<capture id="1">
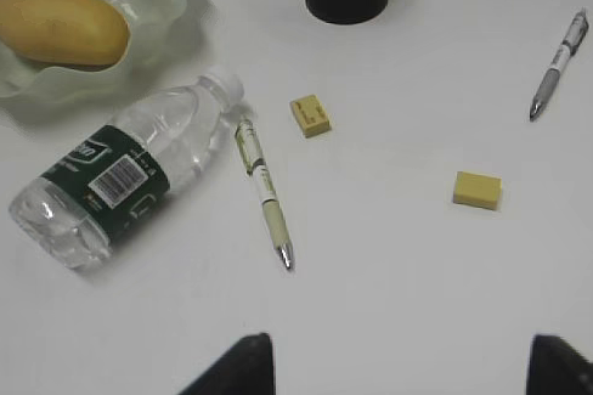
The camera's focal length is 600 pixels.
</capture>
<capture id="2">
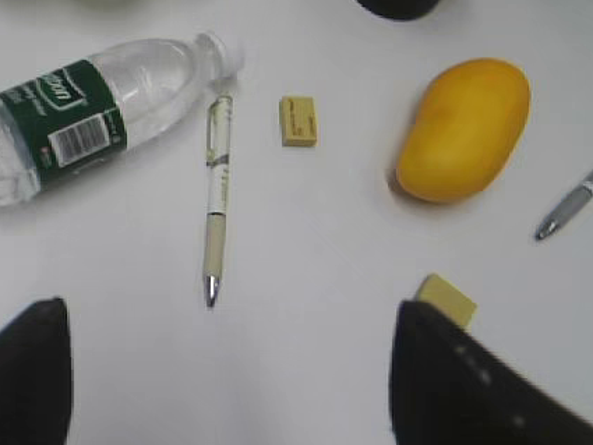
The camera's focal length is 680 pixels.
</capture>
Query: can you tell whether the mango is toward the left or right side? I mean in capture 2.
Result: right
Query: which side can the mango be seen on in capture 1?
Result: left
